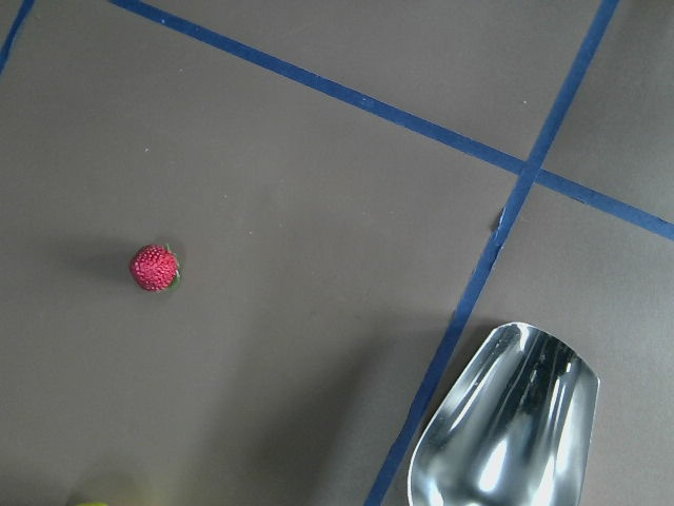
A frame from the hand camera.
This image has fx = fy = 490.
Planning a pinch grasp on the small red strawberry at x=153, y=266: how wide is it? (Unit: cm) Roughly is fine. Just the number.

3

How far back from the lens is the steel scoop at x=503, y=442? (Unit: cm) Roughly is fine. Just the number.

30

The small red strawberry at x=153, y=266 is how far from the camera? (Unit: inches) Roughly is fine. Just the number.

13

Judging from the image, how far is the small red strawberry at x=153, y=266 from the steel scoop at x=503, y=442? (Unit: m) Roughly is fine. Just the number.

0.25

